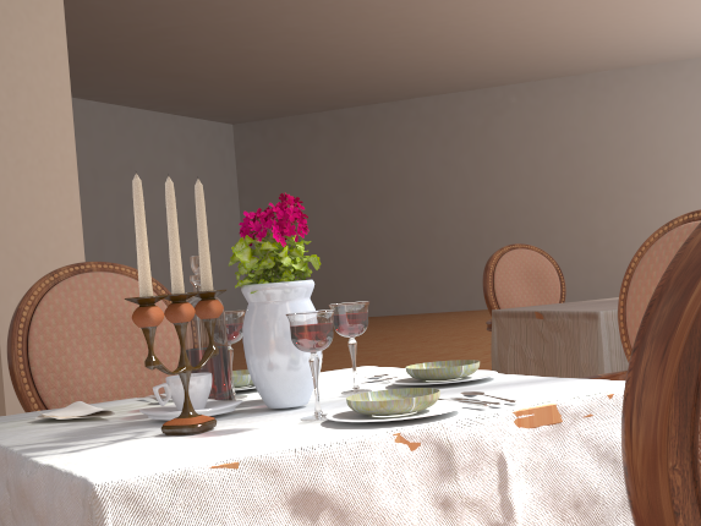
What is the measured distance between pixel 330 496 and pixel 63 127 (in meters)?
5.01

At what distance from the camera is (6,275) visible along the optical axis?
213 inches

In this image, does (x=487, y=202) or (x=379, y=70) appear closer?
(x=379, y=70)

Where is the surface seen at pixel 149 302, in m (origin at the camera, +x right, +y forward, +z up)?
(-0.24, 1.31, -0.05)

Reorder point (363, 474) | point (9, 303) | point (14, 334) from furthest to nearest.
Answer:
point (9, 303) → point (14, 334) → point (363, 474)

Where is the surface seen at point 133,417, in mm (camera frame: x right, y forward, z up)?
(-311, 1592, -224)

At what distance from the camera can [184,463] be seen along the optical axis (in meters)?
1.14

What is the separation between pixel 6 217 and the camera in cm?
545

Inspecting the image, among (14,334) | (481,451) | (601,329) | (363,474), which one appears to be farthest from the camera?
(601,329)

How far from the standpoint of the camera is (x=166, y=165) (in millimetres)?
19812

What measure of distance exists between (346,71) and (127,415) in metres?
15.7

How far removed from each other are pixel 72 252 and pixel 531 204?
14.2 metres

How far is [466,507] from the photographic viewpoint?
4.19 feet

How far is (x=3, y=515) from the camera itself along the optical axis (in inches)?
55.0

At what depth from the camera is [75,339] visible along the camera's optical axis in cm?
231

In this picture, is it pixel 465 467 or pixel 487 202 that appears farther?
pixel 487 202

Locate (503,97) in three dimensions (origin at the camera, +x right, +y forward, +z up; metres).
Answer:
(2.75, 19.39, 2.98)

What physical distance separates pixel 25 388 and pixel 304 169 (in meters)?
19.1

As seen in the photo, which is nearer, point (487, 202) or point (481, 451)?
point (481, 451)

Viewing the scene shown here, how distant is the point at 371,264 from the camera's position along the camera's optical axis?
20.6 m

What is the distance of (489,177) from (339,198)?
10.1 feet

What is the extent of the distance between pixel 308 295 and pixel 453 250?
60.6 ft

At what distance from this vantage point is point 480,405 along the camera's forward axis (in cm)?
134
